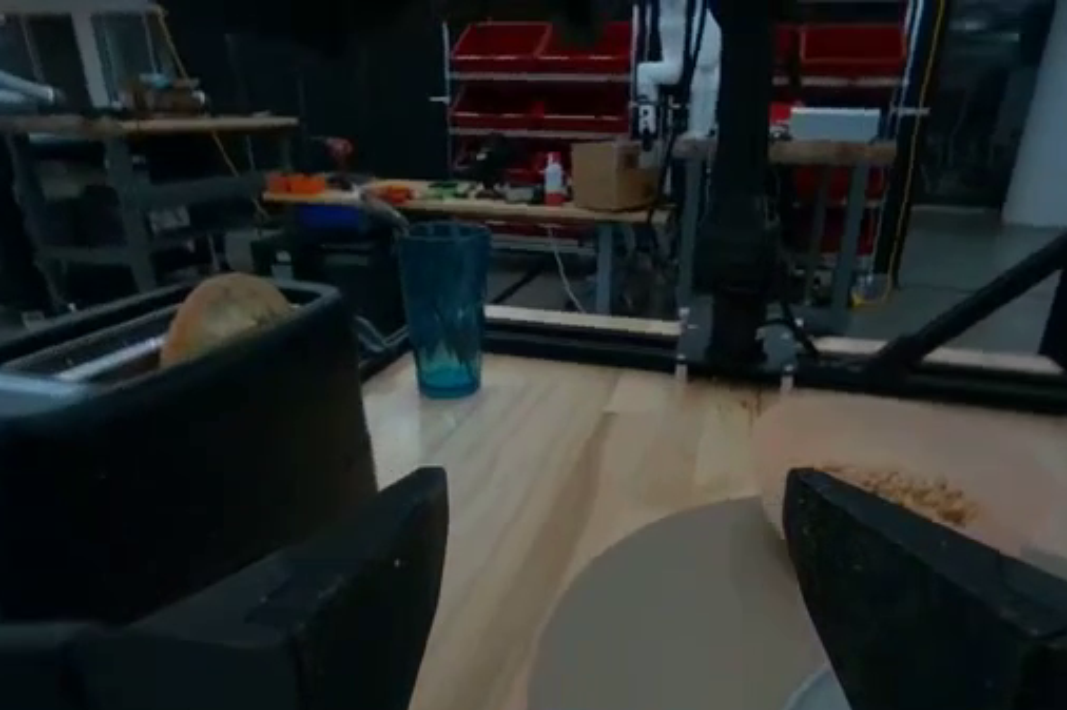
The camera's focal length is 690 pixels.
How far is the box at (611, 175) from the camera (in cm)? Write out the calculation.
Actual size ≈ 33.9 cm
Edges: (572, 175), (656, 175)
Apparent size = 656 - 572 = 84 px
Distance = focal length × actual size / apparent size = 690 × 33.9 / 84 = 278.5 cm
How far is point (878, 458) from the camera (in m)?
0.499
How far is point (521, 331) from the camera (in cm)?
82.9
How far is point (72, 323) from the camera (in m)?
0.357
